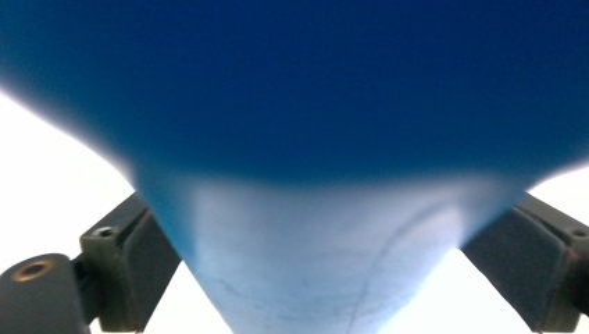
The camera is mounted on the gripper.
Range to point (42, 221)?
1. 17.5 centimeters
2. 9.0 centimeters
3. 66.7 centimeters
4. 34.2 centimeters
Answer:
1
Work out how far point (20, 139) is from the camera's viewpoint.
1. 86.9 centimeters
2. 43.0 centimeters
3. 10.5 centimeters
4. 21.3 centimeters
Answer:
4
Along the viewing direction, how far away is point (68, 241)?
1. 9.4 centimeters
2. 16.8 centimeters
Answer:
2
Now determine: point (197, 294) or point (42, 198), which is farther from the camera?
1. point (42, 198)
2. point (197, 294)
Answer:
1
